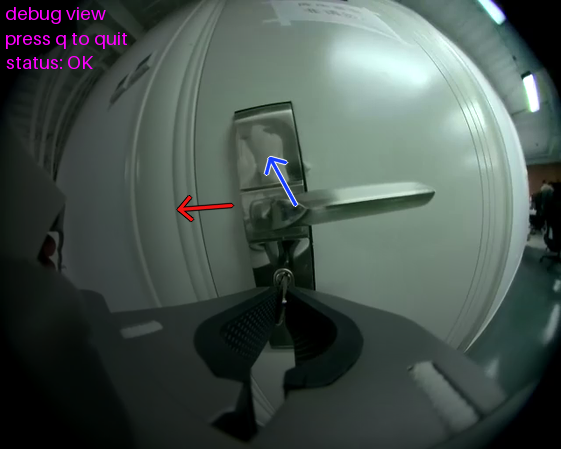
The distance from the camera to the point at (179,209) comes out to 13.3cm.
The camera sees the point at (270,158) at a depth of 12.2cm.
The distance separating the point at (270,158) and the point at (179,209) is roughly 12.0cm.
